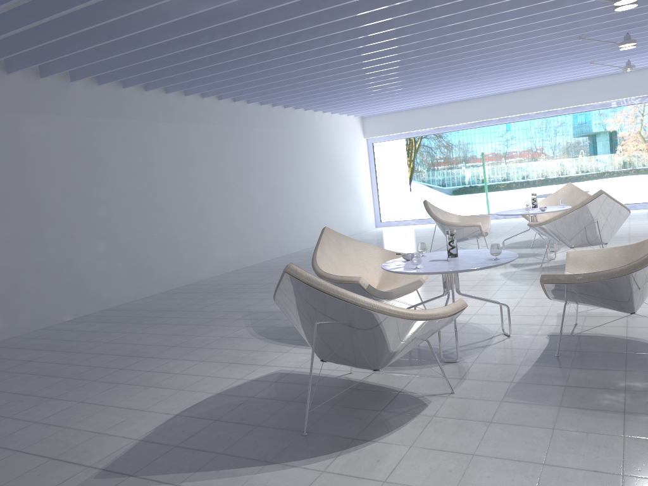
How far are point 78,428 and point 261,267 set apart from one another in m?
5.39

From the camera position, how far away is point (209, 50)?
214 inches

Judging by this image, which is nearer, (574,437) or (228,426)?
(574,437)

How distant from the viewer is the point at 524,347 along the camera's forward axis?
3289 millimetres

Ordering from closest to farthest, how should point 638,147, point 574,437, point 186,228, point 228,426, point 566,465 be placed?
point 566,465 < point 574,437 < point 228,426 < point 186,228 < point 638,147

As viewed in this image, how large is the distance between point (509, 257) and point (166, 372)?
7.38 ft

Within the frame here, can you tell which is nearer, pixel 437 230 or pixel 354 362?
pixel 354 362

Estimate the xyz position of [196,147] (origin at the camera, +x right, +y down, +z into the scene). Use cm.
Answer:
(-173, -129, 760)

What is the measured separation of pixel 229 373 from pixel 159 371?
531 millimetres

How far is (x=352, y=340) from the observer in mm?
2480

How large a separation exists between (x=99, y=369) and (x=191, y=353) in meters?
0.62

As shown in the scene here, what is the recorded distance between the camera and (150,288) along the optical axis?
676cm

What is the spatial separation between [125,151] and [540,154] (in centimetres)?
921

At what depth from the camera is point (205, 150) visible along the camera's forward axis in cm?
776

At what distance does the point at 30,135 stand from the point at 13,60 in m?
0.70

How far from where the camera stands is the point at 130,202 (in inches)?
258

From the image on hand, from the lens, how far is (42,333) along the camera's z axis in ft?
17.2

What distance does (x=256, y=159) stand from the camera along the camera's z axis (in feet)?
28.9

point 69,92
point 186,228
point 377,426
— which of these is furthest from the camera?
point 186,228

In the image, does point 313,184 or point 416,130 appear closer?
point 313,184

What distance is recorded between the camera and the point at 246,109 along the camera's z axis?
8.63 meters

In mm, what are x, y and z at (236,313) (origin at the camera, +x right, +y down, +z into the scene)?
(-806, 649, 5159)

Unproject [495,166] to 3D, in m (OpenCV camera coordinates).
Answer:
(3.94, -1.75, 12.85)
